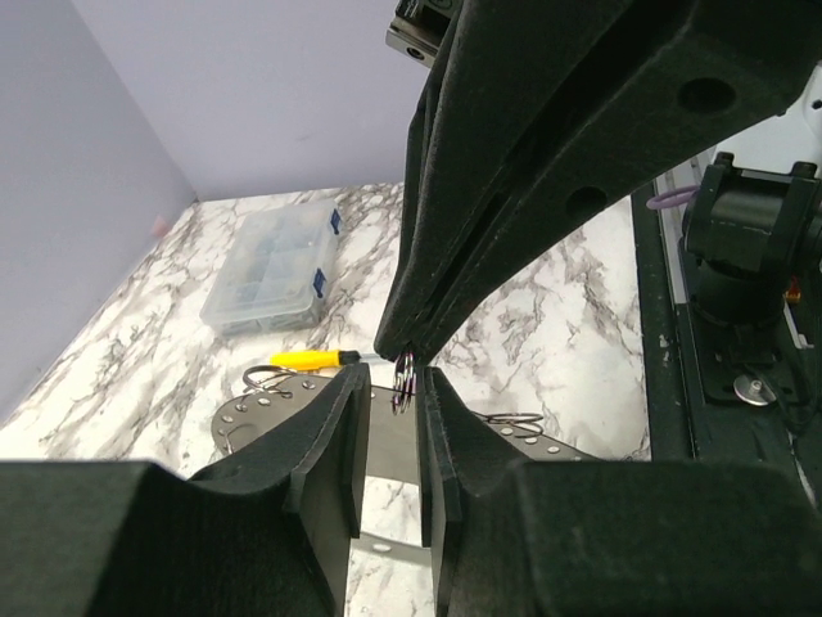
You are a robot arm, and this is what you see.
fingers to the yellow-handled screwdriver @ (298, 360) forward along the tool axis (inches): 8
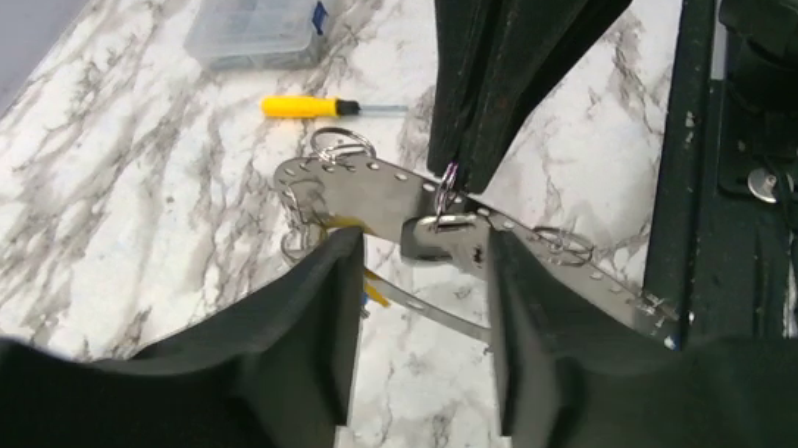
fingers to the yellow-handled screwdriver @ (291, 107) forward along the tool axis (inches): 12
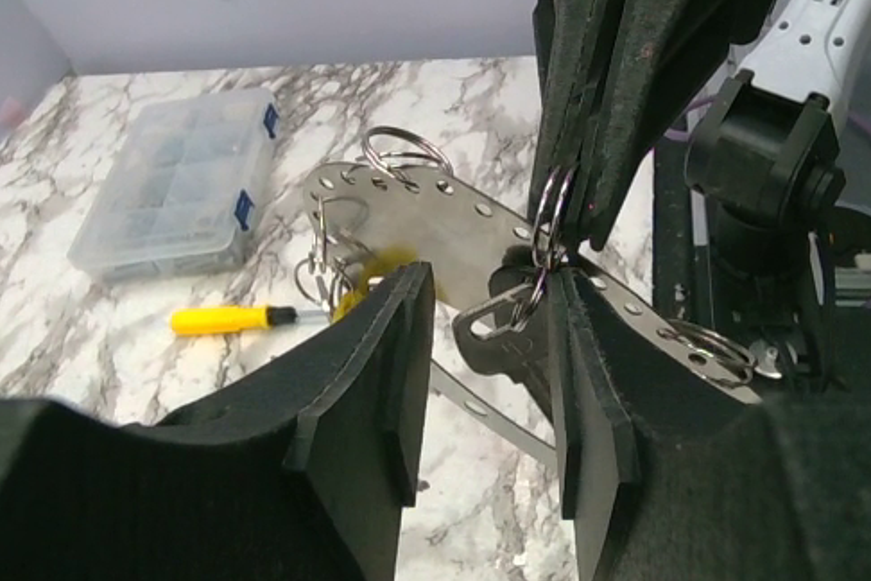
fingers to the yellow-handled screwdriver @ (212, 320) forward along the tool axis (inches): 7
